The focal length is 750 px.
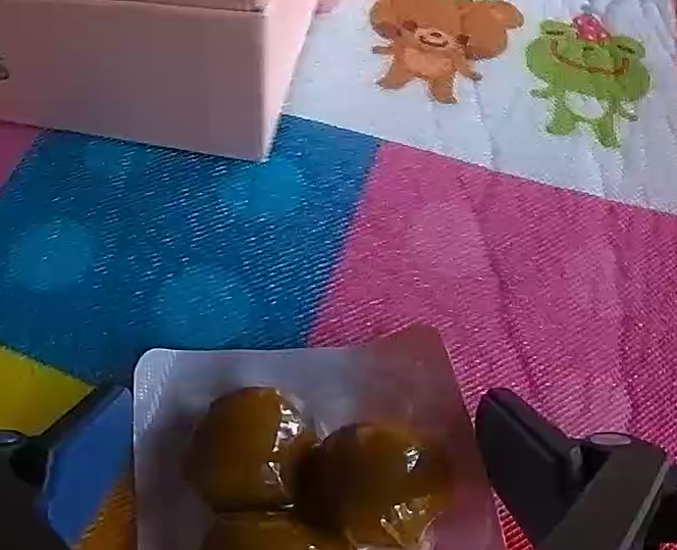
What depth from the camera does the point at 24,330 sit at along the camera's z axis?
17.4cm

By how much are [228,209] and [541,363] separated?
91 millimetres

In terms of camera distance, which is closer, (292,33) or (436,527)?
(436,527)

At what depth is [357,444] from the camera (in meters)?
0.131

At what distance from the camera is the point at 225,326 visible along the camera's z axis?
0.182m

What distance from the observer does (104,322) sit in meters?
0.178

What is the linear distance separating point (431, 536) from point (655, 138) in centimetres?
15.8

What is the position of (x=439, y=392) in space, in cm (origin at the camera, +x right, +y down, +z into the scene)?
(2.1, 2.4, 15.5)

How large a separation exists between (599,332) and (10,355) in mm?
146

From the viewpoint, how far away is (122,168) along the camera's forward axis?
20.9cm

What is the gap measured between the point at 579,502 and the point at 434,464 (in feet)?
0.178

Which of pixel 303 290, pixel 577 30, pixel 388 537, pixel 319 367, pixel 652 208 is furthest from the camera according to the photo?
pixel 577 30

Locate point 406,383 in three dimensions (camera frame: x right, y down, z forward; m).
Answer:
(0.014, 0.022, 0.156)

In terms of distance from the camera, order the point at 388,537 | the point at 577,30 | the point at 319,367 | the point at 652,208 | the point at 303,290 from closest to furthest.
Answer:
1. the point at 388,537
2. the point at 319,367
3. the point at 303,290
4. the point at 652,208
5. the point at 577,30

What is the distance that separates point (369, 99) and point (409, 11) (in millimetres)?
52

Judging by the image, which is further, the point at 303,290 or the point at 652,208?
the point at 652,208

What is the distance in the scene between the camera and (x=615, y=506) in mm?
79

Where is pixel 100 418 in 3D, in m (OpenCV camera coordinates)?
(-0.037, 0.023, 0.113)

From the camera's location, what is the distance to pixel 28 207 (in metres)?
0.197

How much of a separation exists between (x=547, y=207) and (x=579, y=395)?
0.060 metres

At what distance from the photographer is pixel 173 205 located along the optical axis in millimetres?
202

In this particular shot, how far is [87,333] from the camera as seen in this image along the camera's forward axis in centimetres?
17.6

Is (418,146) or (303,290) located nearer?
(303,290)
